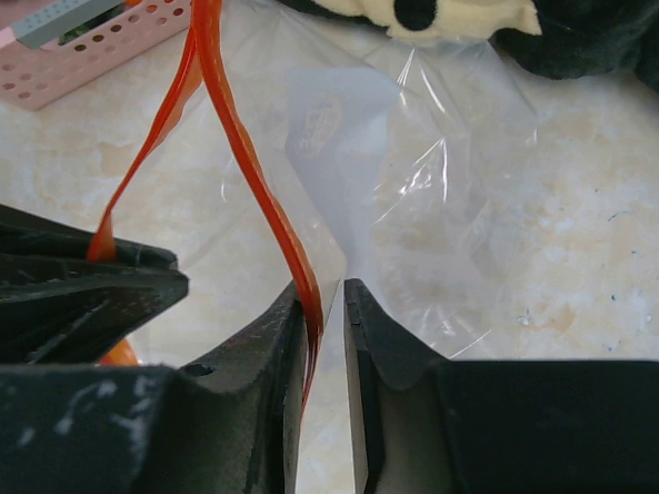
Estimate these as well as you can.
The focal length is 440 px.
The basket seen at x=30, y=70: still ahead of the fingertips after they advance 10 centimeters in the direction they face? Return a boolean.
true
Do we move right or left to line up with the basket?
left
